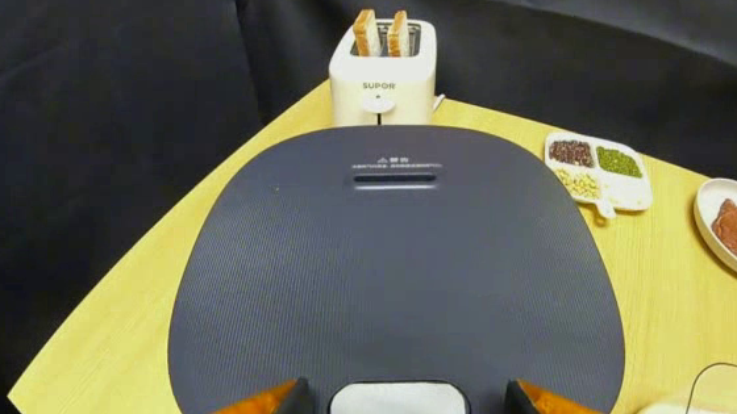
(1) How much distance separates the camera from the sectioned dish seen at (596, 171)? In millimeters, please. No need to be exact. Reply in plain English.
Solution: Roughly 518 millimetres.
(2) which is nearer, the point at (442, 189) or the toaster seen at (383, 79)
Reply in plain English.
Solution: The point at (442, 189), by the look of it.
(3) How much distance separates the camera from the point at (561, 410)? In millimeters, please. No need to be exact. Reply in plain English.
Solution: 111 millimetres.
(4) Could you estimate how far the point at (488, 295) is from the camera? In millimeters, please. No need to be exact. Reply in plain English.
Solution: The depth is 169 millimetres.
